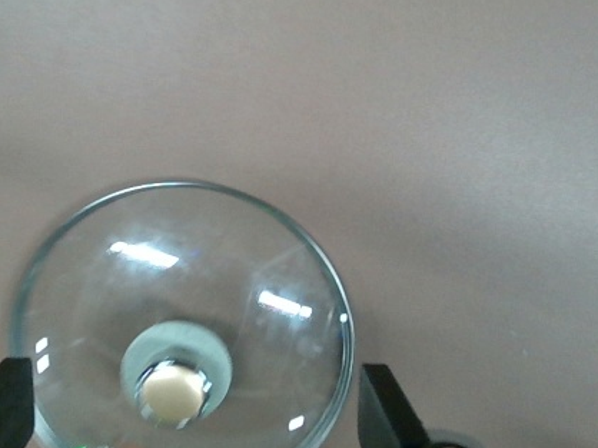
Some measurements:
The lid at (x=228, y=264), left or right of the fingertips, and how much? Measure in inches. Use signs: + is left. -0.3
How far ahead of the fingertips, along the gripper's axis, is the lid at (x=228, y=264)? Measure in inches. 8.6
